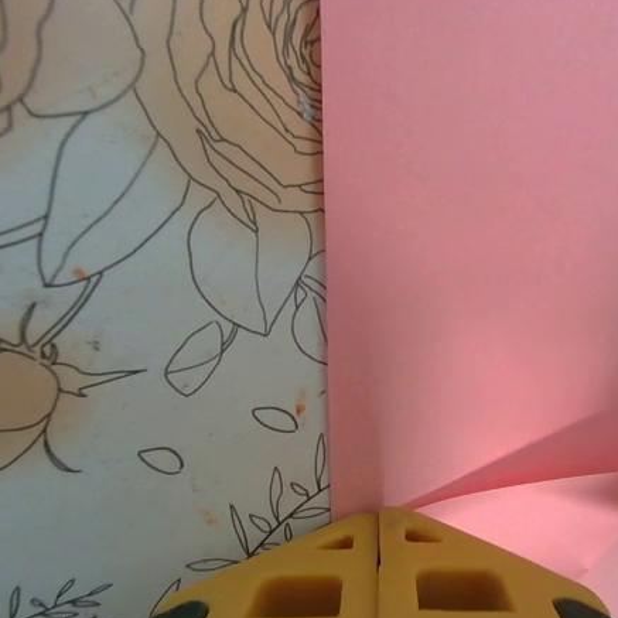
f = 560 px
How far is the paper seen at (x=123, y=292) from my fingertips?
[A] 97 millimetres
[B] 58 millimetres

[B] 58 millimetres

What is the separation between the fingertips and the drawn rose seen at (x=236, y=119)?
[A] 68 millimetres
[B] 135 millimetres

[A] 68 millimetres

